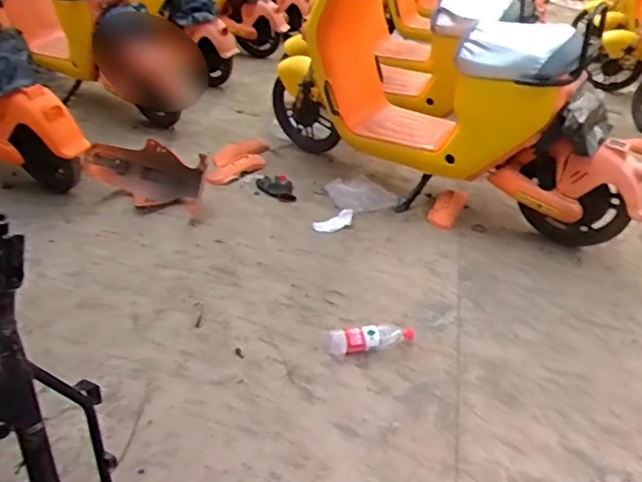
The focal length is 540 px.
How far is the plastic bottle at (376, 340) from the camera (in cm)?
131.3
